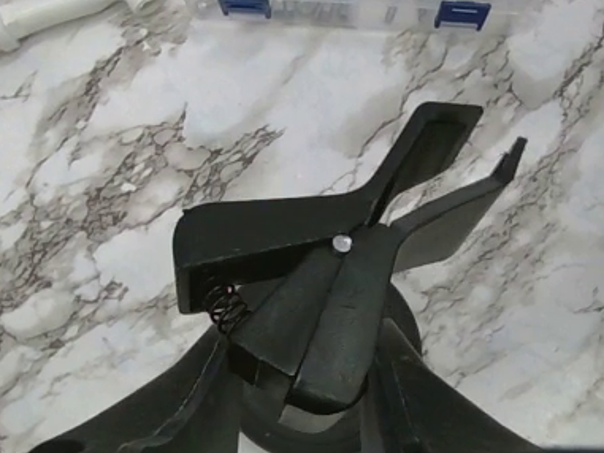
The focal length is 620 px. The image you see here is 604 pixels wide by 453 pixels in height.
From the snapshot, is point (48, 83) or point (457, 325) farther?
point (48, 83)

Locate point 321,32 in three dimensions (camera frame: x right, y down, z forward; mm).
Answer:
(12, -115, 374)

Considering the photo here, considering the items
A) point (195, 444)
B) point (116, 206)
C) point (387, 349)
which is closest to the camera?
point (195, 444)

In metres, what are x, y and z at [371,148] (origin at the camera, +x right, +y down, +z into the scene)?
(0.040, -0.045, 0.356)

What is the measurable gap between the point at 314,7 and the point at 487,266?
0.579 feet

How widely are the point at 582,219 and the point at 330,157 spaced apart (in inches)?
5.80

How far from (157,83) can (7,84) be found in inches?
3.43

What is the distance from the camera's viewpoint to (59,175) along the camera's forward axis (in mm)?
358

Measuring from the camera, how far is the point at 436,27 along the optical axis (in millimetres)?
347

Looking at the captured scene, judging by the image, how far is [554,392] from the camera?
323mm

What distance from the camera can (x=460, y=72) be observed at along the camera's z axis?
1.198ft

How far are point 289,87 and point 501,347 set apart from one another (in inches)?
7.48

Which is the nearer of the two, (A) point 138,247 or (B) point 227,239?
(B) point 227,239

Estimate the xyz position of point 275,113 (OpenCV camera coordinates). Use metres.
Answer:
(-0.015, -0.065, 0.363)

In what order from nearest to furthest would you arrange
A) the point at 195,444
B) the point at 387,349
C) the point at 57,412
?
the point at 195,444, the point at 387,349, the point at 57,412

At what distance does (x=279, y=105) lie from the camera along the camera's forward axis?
36.4cm

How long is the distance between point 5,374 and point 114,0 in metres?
0.218

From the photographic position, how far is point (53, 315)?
340mm

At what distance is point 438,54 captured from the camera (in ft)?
1.209

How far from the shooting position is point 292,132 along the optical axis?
0.360 meters

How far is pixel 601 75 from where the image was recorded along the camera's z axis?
14.26 inches

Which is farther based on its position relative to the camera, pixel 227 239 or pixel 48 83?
pixel 48 83

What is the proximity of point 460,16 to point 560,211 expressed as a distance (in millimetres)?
121
